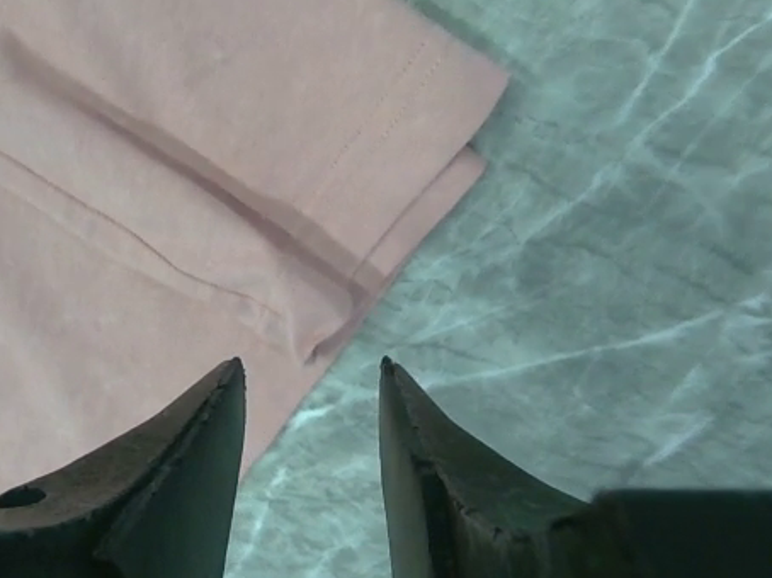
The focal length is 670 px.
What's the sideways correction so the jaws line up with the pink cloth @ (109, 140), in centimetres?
6.3 cm to the left
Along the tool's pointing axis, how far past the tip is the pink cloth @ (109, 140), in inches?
3.3 in
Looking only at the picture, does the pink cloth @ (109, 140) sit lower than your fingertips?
no
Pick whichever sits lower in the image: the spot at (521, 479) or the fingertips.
the spot at (521, 479)
